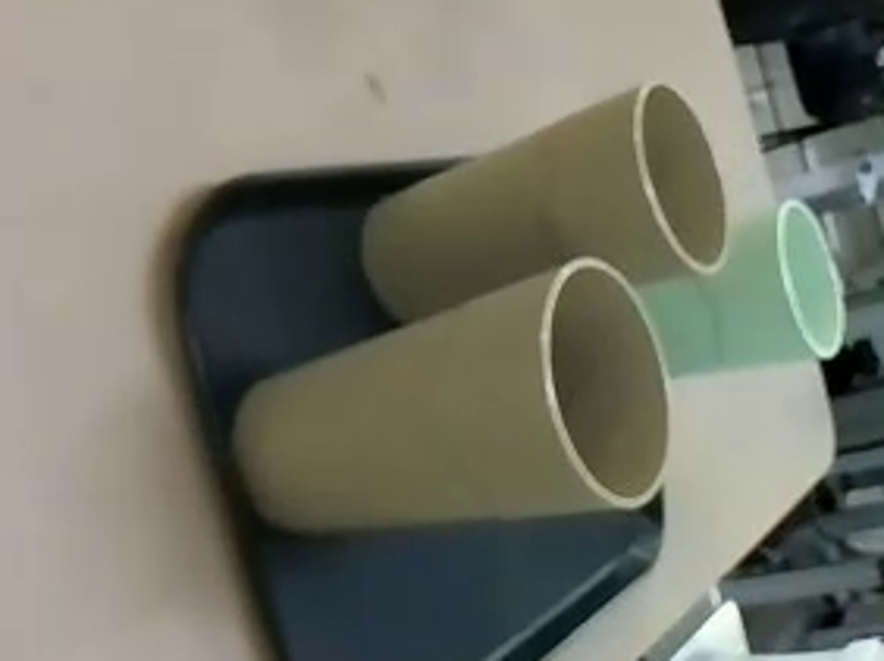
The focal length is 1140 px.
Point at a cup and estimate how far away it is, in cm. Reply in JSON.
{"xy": [512, 405], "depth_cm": 33.8}
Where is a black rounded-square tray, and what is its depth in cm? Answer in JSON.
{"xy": [399, 628], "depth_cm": 46.2}
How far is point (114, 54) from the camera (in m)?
0.40
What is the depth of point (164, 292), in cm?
40.3
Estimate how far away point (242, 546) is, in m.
0.41
